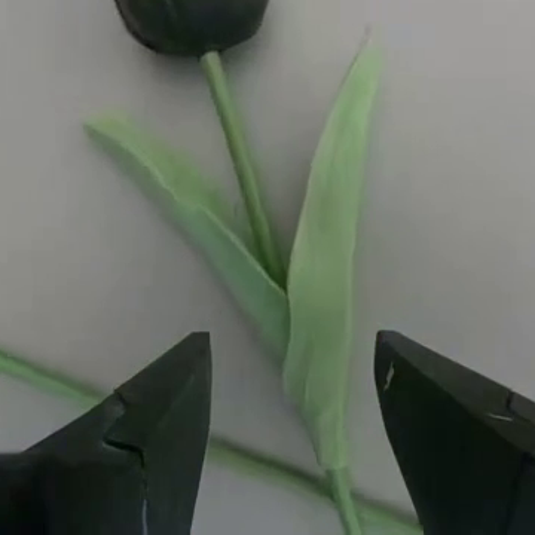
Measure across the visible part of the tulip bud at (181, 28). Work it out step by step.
Physical size ≈ 3.1 cm
Opposite edges: (127, 28), (257, 28)
Size in pixels = 257 − 127 = 130 px
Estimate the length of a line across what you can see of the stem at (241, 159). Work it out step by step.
Physical size ≈ 6.1 cm
Opposite edges: (210, 53), (278, 282)
Size in pixels = √((278 − 210)² + (282 − 53)²) = 239 px
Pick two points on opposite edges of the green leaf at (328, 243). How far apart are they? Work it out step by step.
Physical size ≈ 9.1 cm
Opposite edges: (312, 437), (341, 89)
Size in pixels = √((341 − 312)² + (437 − 89)²) = 349 px
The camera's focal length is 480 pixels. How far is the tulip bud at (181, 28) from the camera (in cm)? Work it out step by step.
Depth = focal length × physical size ÷ size in pixels = 480 × 3.1 ÷ 130 = 11.4 cm
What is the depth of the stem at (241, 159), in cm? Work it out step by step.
Depth = focal length × physical size ÷ size in pixels = 480 × 6.1 ÷ 239 = 12.3 cm
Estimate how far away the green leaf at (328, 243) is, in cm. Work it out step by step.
Depth = focal length × physical size ÷ size in pixels = 480 × 9.1 ÷ 349 = 12.5 cm
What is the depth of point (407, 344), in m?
0.100
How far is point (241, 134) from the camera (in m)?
0.130
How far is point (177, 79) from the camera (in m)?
0.131
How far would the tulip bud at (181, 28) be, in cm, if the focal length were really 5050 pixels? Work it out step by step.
Depth = focal length × physical size ÷ size in pixels = 5050 × 3.1 ÷ 130 = 120.4 cm
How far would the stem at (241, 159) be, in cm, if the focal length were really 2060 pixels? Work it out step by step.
Depth = focal length × physical size ÷ size in pixels = 2060 × 6.1 ÷ 239 = 52.6 cm
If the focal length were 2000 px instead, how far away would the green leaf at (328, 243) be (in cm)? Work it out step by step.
Depth = focal length × physical size ÷ size in pixels = 2000 × 9.1 ÷ 349 = 52.1 cm
